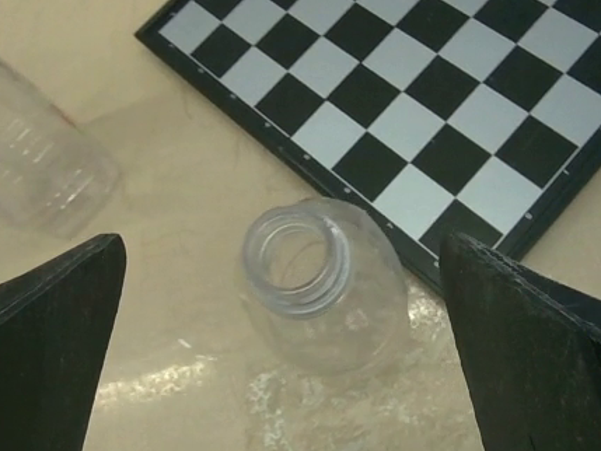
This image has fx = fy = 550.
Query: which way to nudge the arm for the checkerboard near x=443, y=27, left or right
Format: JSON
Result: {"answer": "right"}
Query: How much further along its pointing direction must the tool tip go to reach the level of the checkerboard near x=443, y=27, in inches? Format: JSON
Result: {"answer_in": 9.3}
